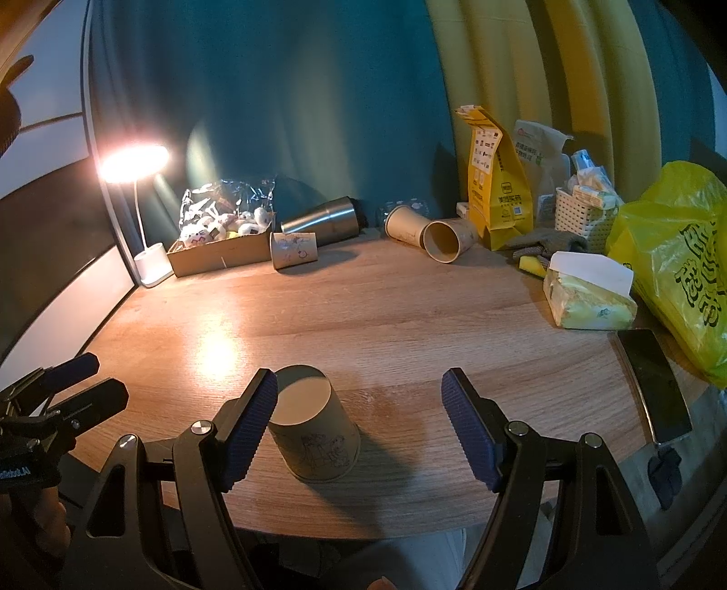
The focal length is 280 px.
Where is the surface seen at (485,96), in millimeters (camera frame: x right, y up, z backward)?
(271, 444, -451)

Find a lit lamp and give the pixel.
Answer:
(134, 166)

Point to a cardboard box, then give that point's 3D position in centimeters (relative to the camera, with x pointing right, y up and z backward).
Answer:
[218,254], at (-30.4, 9.2, -53.3)

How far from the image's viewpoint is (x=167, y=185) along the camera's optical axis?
1.668ft

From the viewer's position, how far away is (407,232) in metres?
0.493

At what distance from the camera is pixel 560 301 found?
10.75 inches

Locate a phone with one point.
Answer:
(654, 386)

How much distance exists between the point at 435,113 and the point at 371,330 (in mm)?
505

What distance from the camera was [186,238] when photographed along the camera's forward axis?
1.624 ft

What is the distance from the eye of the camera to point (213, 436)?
68 mm

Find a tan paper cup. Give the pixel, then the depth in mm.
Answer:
(314,431), 162 mm

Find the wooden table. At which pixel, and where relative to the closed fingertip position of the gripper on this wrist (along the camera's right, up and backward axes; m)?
[364,309], offset (0.002, 0.021, -0.251)

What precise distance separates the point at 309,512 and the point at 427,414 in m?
0.136

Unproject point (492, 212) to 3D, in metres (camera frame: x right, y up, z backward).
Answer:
(0.225, 0.148, -0.428)

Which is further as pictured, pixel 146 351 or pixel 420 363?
pixel 146 351

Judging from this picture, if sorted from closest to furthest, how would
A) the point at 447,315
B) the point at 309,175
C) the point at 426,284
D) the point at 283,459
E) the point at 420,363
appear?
the point at 283,459, the point at 420,363, the point at 447,315, the point at 426,284, the point at 309,175

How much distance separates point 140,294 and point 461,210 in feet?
2.623

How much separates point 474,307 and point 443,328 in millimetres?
60

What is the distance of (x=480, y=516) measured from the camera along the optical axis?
0.478ft

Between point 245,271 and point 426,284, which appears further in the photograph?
point 245,271

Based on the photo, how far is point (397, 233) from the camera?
1.688ft

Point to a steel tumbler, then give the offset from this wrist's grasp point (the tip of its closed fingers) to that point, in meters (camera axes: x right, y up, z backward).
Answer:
[321, 221], offset (-0.083, 0.190, -0.413)

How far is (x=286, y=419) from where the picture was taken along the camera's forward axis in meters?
0.160
